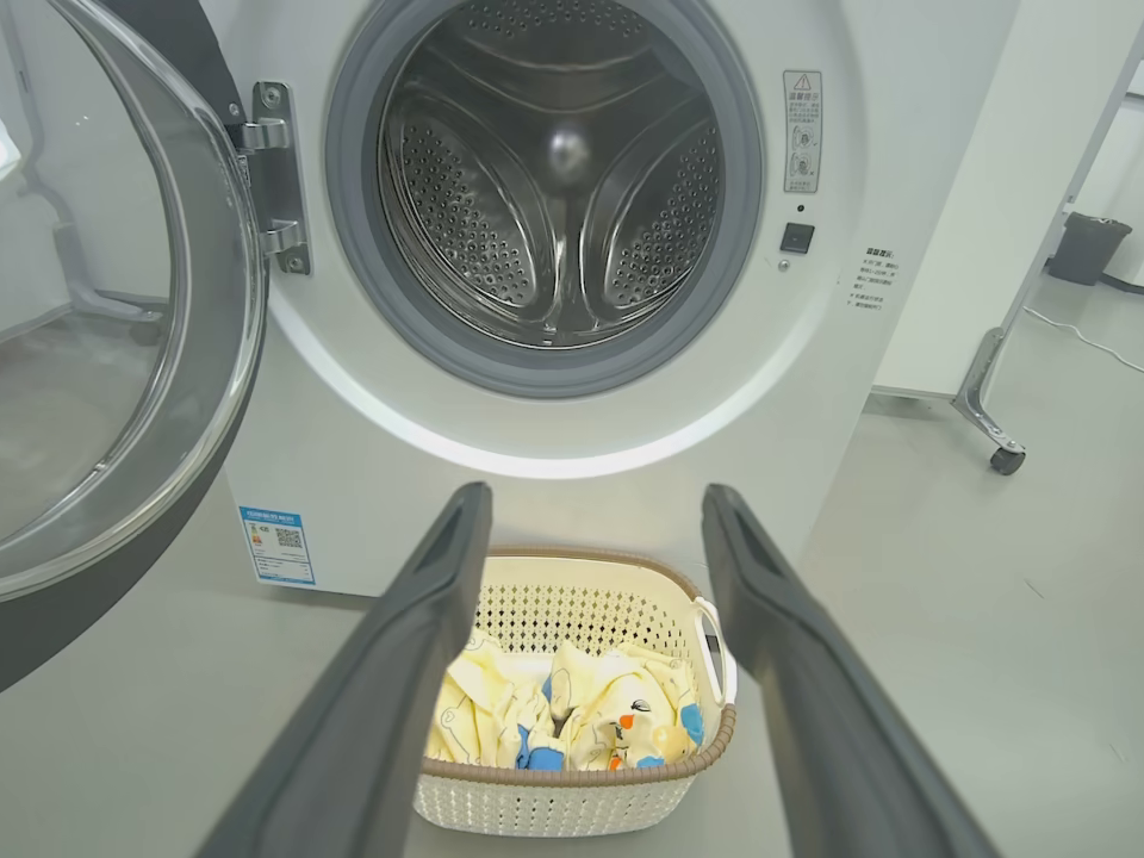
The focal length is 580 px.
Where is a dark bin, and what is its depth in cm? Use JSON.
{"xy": [1089, 249], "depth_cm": 238.0}
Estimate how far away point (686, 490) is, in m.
0.555
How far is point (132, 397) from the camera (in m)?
0.333
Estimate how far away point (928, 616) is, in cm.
76.8
